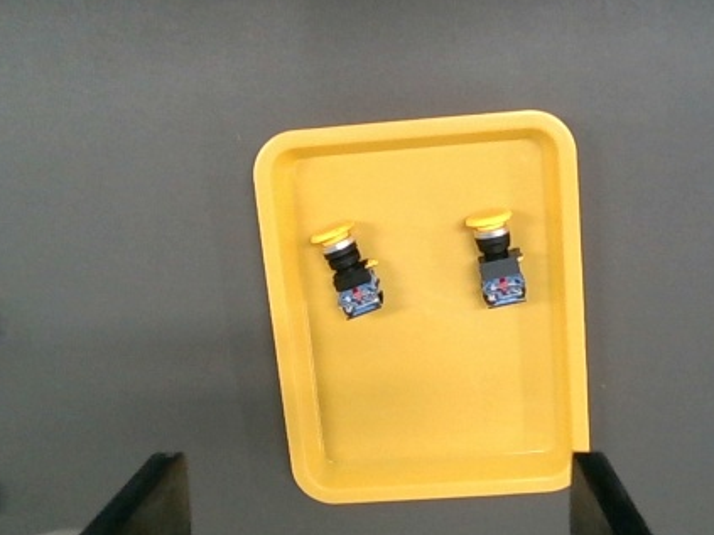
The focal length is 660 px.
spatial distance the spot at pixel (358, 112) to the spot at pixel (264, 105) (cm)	8
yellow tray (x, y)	(422, 394)
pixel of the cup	Can't see any cup.
